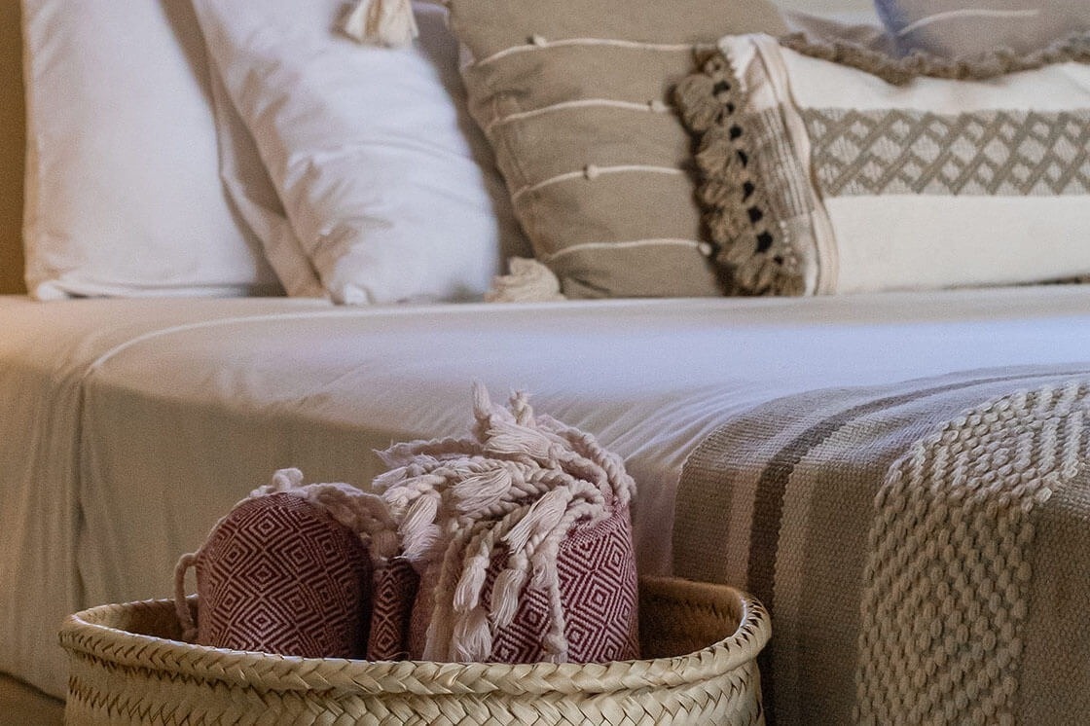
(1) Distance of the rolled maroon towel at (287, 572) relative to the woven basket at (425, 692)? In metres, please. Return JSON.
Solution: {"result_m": 0.22}
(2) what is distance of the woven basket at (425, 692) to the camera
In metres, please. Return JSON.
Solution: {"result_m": 1.05}
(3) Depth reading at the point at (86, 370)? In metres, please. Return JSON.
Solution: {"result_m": 1.85}
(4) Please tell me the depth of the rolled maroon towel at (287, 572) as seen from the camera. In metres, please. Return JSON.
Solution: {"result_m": 1.24}
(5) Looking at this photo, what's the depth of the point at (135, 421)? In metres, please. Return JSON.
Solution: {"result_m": 1.75}
